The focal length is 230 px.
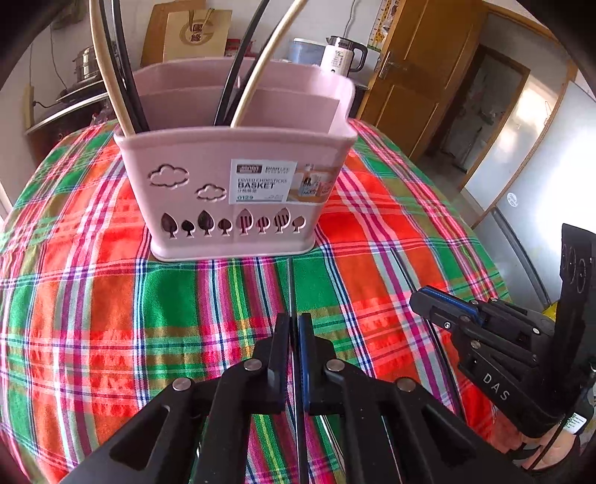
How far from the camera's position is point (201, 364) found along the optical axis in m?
0.13

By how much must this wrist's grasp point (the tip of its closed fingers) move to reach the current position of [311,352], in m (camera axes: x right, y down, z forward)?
(0.007, 0.002, -0.043)

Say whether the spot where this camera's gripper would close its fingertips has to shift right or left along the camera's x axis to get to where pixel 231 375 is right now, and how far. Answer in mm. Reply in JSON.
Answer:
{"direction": "left", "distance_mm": 22}

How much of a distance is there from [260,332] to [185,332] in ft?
0.17

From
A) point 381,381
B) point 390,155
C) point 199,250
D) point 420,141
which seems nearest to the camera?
point 381,381

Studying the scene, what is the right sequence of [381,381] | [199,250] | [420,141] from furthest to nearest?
[420,141]
[199,250]
[381,381]

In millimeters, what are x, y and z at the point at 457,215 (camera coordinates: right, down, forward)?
(276, -77, 313)

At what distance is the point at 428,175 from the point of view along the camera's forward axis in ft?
7.00

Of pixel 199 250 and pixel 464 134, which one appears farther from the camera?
pixel 464 134

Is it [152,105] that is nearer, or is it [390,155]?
[152,105]

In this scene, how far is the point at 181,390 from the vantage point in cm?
6.2

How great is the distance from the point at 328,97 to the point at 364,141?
31.3cm

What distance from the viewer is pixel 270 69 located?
13.8 cm

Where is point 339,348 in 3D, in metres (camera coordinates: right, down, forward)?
(0.033, 0.065, 0.158)

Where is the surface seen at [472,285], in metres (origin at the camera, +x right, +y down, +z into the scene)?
(0.229, 0.032, 0.230)

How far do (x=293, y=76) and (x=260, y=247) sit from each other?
0.15 m

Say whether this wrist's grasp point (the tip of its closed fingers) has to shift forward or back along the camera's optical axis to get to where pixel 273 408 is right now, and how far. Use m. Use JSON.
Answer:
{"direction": "back", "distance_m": 0.064}

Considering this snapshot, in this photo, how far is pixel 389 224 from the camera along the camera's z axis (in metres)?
0.25

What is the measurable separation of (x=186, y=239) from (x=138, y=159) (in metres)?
0.08

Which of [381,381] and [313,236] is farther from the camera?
[313,236]

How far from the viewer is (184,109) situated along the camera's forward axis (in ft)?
0.37

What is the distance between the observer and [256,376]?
0.243ft

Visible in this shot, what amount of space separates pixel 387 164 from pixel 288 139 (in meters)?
0.31

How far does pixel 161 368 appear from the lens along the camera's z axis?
121 millimetres

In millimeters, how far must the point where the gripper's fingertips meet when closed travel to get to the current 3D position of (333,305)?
55

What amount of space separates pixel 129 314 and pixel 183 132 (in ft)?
0.43

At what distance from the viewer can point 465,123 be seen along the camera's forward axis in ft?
7.26
